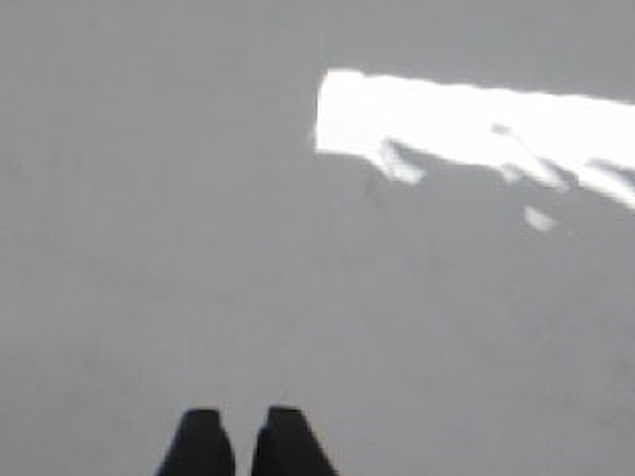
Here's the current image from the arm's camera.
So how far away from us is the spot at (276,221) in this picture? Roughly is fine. Looks like 218 mm.
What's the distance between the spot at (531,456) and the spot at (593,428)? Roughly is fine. I'd say 15 mm.
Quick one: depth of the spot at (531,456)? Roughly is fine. Somewhere near 212 mm.
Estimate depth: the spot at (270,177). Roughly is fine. Looks like 220 mm.
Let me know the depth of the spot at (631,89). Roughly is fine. 240 mm from the camera.
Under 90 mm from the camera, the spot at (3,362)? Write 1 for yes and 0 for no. 0
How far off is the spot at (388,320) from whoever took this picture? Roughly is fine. Roughly 216 mm from the viewpoint.
